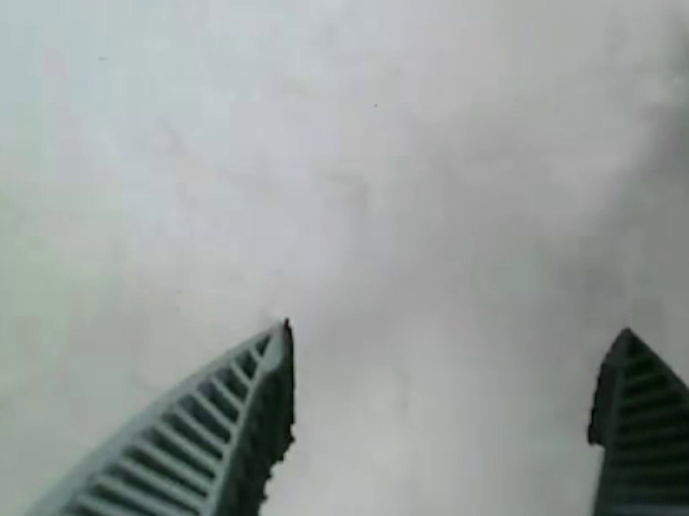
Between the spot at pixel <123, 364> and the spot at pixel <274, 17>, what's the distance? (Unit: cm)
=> 10.8 cm.
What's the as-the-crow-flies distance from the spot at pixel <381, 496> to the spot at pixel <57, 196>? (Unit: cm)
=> 12.0 cm.
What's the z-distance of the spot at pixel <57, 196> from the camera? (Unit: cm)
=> 21.4 cm.
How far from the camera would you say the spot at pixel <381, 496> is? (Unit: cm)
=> 18.3 cm.
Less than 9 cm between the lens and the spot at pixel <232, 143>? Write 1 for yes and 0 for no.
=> 0
